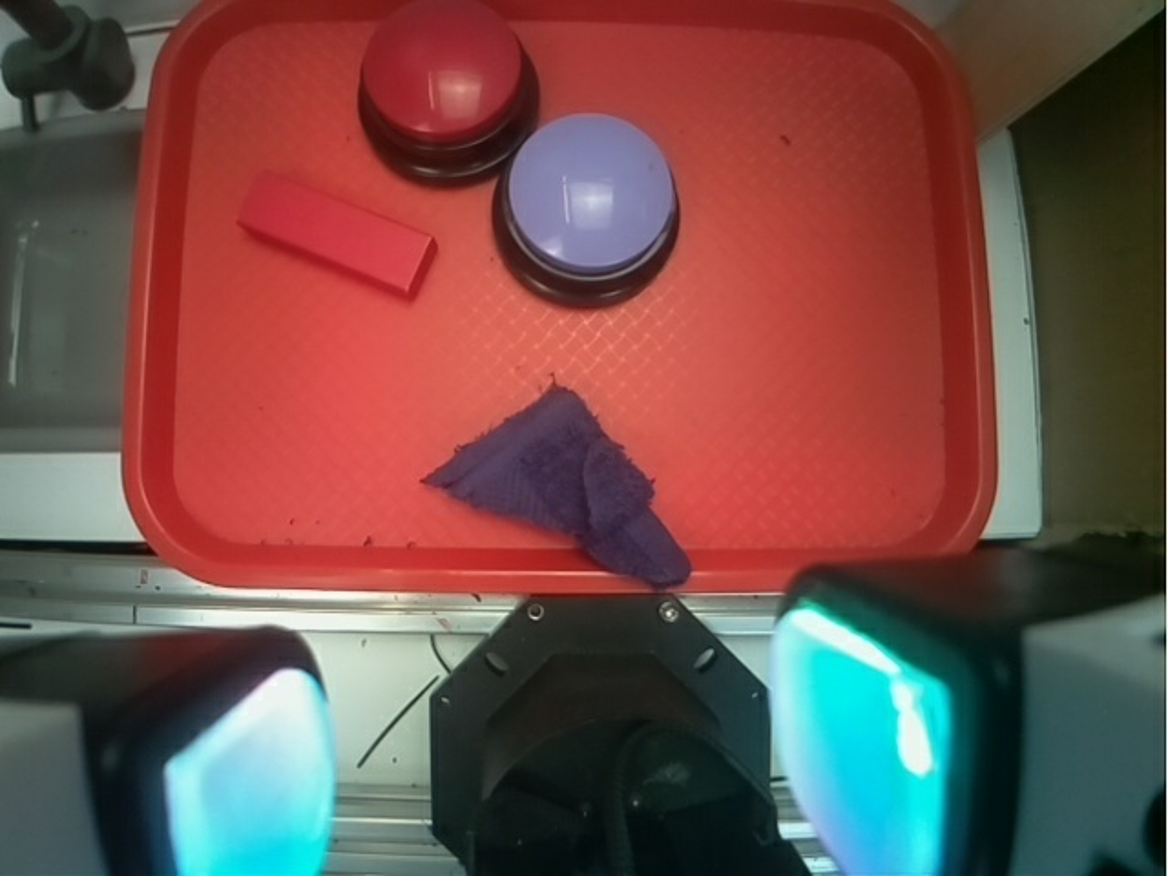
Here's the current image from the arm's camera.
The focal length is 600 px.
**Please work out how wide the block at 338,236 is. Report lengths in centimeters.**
It's about 3.0 cm across.

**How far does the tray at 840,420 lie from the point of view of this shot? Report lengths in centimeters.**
About 28.4 cm.

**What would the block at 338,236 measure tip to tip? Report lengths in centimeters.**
9.0 cm end to end.

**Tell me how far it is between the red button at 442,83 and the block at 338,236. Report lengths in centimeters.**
approx 8.1 cm

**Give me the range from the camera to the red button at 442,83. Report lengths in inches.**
About 10.0 in from the camera.

